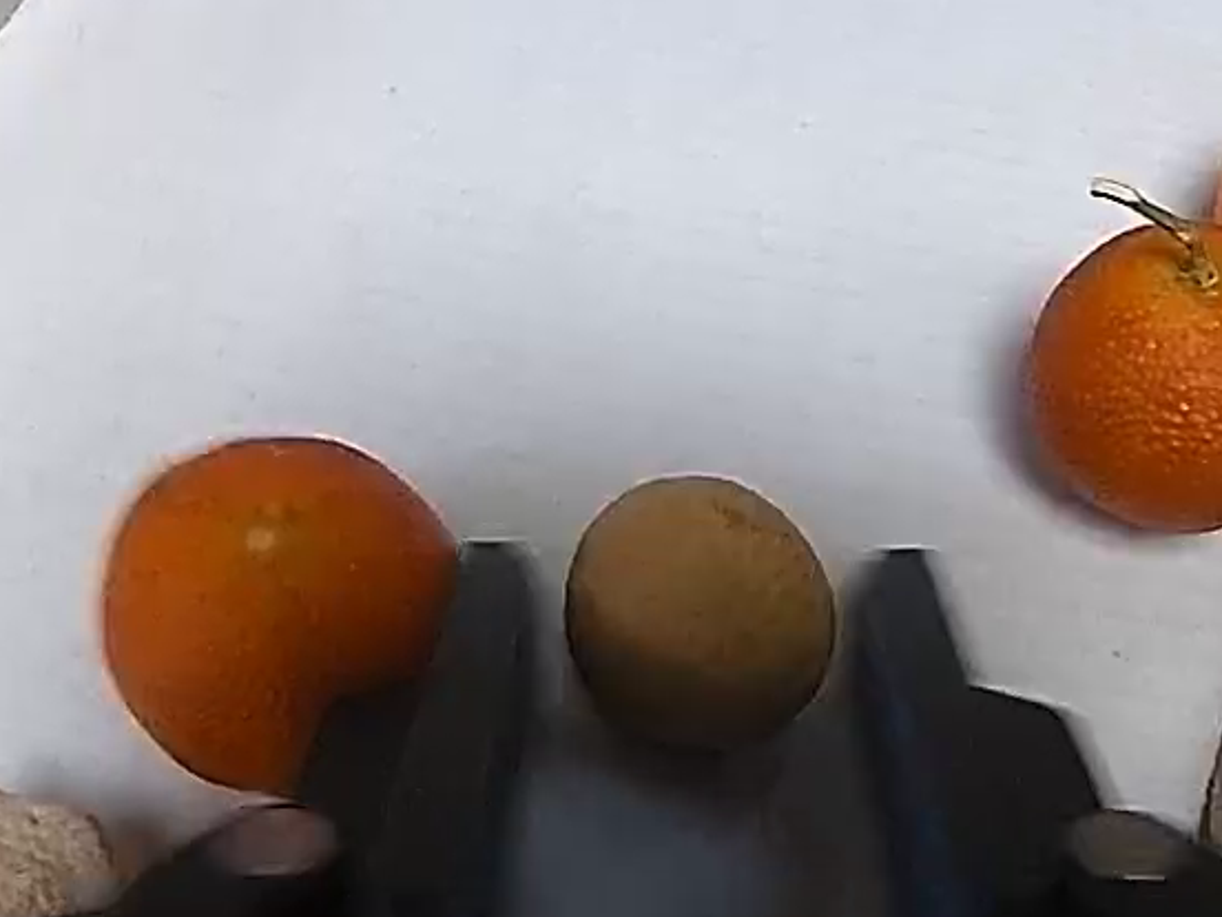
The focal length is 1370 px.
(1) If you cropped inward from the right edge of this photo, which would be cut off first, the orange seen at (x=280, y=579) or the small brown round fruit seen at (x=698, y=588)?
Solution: the small brown round fruit
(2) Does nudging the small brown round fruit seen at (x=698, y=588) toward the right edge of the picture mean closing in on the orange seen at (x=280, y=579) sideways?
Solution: no
